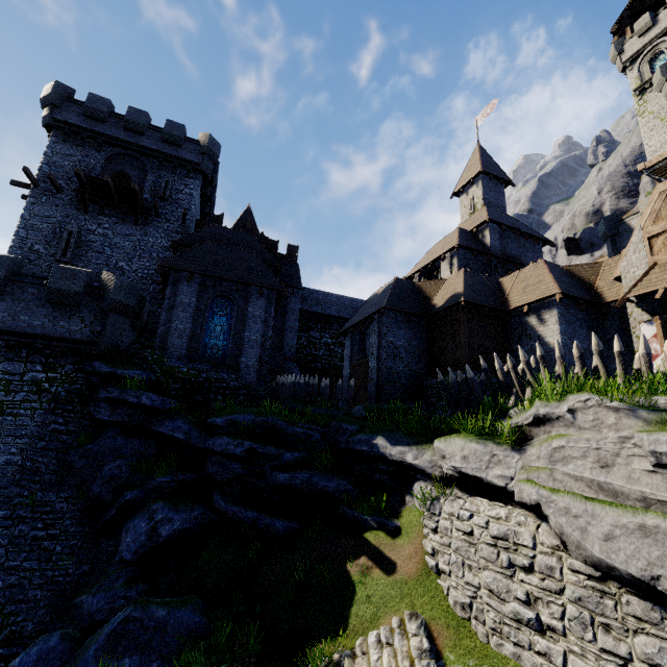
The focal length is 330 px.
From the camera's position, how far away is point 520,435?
8.41 meters

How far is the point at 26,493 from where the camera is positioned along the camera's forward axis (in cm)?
1414

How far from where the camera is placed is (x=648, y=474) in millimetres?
5934

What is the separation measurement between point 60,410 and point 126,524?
6.24m

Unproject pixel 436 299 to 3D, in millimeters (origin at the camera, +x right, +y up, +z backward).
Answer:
(6426, 2120, -20875)

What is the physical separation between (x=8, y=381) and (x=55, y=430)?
3.01 metres

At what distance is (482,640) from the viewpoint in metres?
7.25

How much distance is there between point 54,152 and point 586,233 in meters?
85.3

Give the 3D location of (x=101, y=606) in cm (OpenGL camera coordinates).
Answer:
(-803, -944, -1155)

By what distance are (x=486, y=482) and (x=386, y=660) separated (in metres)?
4.46

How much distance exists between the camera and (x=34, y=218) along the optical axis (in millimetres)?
21625

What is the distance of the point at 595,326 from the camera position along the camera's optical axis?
17.0 meters

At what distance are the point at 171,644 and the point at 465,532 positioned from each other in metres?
8.64

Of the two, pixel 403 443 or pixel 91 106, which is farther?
pixel 91 106

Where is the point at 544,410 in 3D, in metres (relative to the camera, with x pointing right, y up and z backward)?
(4.91, -1.78, -7.76)

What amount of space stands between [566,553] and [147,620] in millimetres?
10765

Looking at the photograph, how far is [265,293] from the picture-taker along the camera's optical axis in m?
20.1

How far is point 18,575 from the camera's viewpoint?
13195 mm

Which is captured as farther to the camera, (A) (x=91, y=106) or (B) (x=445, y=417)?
(A) (x=91, y=106)

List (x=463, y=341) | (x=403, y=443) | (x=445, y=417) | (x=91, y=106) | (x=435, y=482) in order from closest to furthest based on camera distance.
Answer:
(x=435, y=482) < (x=403, y=443) < (x=445, y=417) < (x=463, y=341) < (x=91, y=106)

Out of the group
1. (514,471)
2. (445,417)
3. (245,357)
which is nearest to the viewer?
(514,471)

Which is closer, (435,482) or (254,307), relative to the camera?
(435,482)

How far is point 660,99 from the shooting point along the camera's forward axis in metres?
33.4
